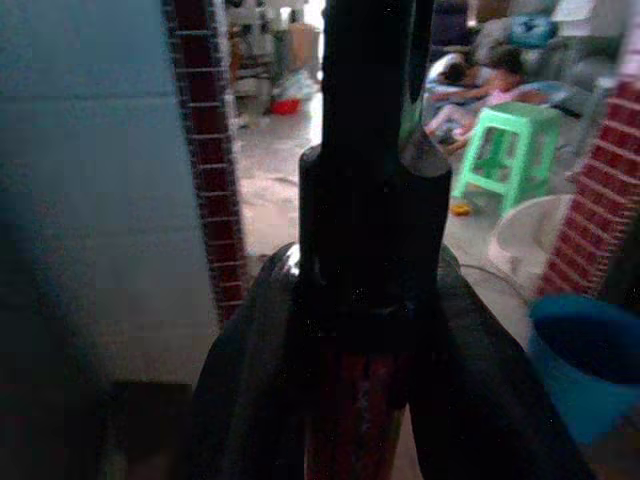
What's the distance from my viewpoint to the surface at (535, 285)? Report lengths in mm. 1280 mm
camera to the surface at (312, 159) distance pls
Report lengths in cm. 6.2 cm
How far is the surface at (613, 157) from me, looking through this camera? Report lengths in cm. 91.1 cm
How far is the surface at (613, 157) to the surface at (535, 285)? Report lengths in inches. 19.5 in
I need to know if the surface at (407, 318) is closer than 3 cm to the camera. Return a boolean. false
